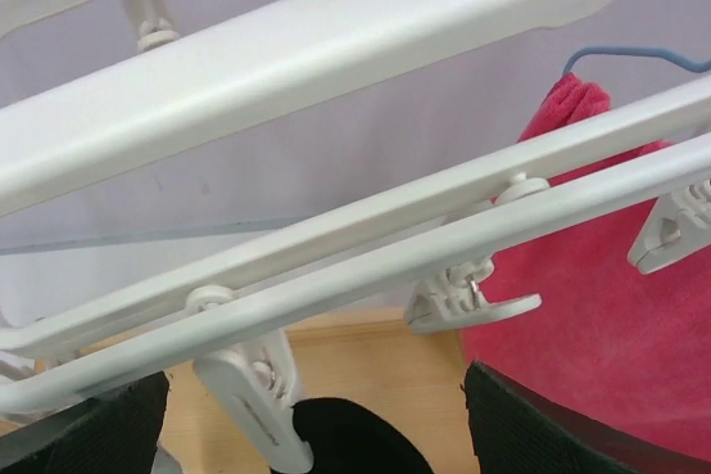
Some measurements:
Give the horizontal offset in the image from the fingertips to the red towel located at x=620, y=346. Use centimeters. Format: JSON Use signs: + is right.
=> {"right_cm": 21.3}
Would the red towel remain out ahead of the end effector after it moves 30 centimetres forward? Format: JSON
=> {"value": false}
